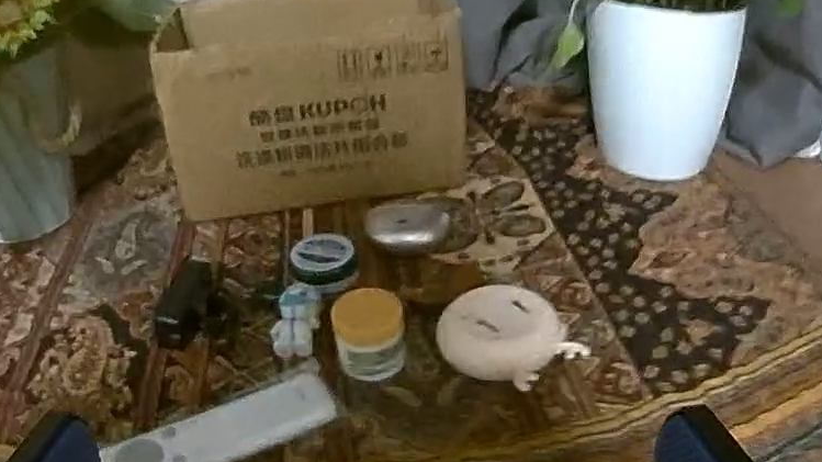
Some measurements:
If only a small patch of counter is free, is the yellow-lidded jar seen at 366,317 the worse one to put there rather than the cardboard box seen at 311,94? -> No
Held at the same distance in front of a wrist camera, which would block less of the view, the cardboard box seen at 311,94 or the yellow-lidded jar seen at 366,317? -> The yellow-lidded jar
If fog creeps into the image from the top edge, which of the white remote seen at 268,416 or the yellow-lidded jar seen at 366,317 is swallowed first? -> The yellow-lidded jar
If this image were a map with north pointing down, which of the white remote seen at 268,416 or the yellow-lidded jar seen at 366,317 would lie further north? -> The white remote
